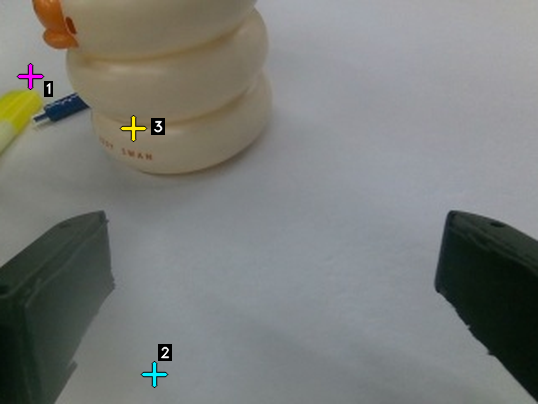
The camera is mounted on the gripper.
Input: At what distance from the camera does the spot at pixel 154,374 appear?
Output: 123 mm
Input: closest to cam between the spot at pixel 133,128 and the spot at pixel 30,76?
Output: the spot at pixel 133,128
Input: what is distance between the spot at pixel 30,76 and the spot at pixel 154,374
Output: 286 mm
